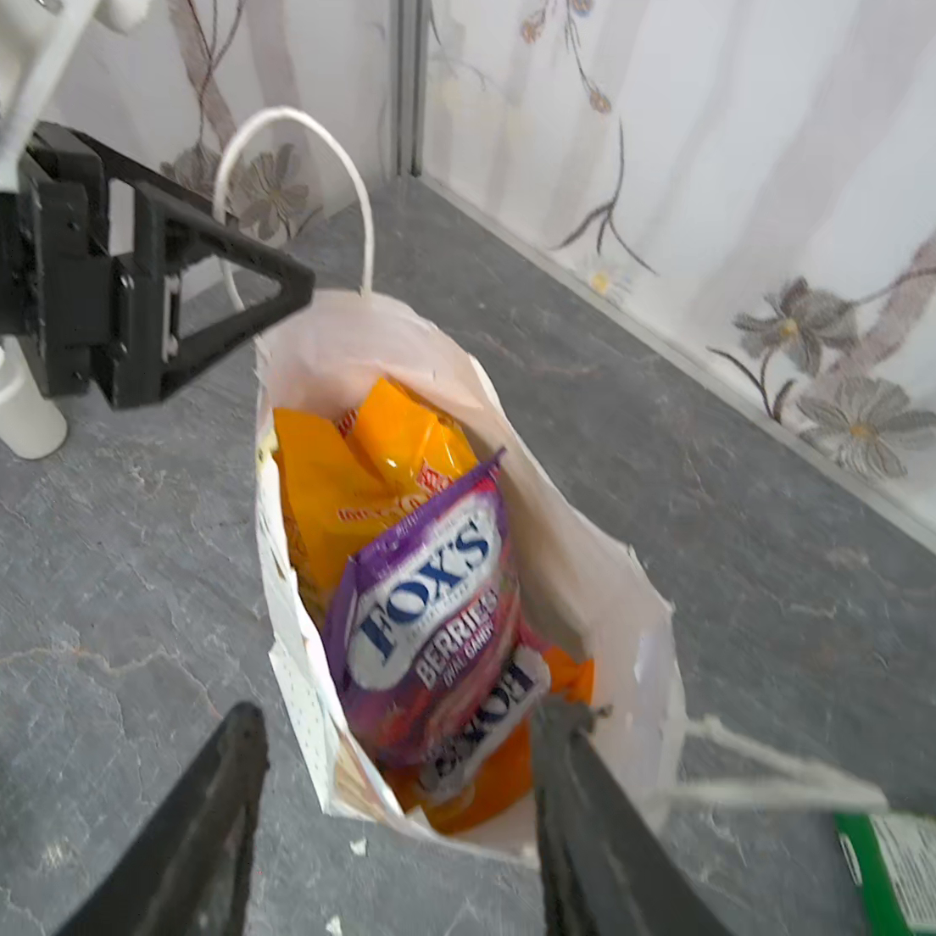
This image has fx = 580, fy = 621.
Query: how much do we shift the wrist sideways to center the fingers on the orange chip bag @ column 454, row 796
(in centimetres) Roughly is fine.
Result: Right 3 centimetres
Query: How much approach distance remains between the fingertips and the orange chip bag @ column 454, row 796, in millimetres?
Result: 107 millimetres
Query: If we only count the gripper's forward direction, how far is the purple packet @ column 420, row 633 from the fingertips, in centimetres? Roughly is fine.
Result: 13 centimetres
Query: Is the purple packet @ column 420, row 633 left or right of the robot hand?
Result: Right
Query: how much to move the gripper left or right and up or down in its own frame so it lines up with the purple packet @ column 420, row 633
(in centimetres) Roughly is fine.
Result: Right 1 centimetre / down 12 centimetres
